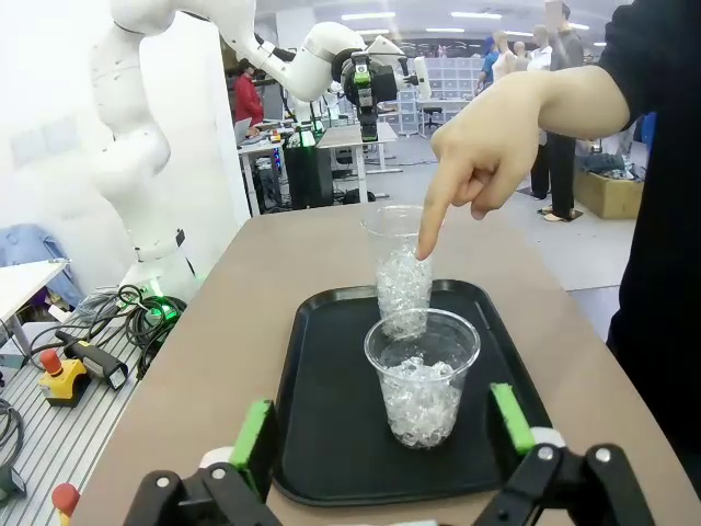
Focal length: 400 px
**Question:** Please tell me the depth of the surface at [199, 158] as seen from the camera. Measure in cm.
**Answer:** ~176.7 centimeters

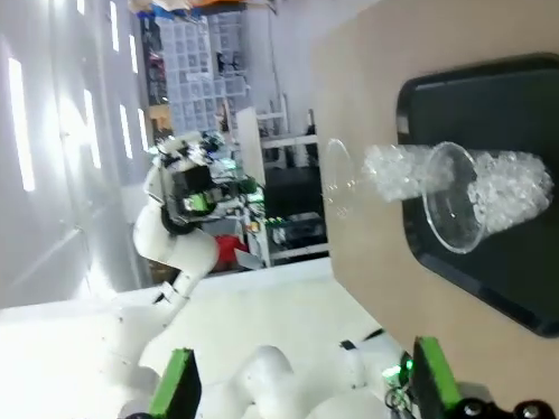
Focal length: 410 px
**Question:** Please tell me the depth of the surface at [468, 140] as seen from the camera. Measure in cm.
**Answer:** ~49.0 centimeters

